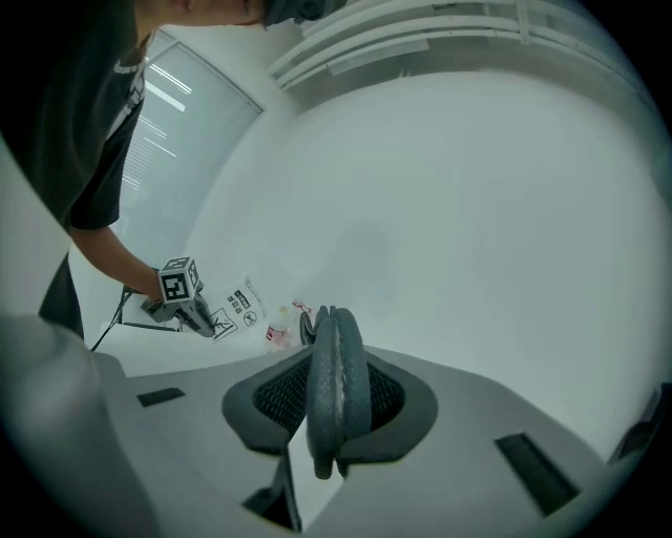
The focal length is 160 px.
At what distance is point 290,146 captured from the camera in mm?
899

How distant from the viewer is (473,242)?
1.074 feet

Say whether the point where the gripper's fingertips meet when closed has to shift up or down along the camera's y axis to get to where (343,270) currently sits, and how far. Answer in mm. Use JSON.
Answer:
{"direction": "up", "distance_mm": 39}

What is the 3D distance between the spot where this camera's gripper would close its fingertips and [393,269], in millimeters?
359

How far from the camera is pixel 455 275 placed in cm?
33.6

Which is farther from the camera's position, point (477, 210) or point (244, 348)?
point (244, 348)

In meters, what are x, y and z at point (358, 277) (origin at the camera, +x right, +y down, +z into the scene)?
(0.073, 0.035, 0.466)

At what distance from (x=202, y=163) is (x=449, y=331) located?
5.525 ft

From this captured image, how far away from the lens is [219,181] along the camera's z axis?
3.366ft

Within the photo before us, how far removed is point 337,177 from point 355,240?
32.0 cm

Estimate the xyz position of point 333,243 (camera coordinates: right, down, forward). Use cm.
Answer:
(-0.1, -7.9, 54.2)

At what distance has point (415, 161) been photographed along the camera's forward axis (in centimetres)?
46.0

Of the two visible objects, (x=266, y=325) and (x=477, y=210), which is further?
(x=266, y=325)

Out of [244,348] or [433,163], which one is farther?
[244,348]

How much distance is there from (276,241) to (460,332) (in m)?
0.73

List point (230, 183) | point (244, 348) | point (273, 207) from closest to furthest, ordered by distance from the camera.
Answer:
1. point (244, 348)
2. point (273, 207)
3. point (230, 183)

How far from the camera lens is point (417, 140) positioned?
473 millimetres

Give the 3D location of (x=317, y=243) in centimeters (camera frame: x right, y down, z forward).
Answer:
(-5.9, -8.4, 57.8)

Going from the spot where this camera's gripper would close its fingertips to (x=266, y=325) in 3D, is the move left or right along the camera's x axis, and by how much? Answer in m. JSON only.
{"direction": "left", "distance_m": 0.273}

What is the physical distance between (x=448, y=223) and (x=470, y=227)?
6.0cm

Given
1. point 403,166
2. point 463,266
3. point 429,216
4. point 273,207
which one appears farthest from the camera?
point 273,207

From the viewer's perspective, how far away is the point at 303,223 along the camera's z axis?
641 mm

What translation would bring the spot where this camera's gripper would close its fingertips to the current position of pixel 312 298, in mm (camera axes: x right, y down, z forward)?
(-65, 58, 423)

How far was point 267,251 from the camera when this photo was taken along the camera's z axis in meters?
0.70

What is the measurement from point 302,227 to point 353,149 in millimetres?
426

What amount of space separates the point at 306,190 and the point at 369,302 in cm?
56.8

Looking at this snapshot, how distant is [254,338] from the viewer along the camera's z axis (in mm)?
629
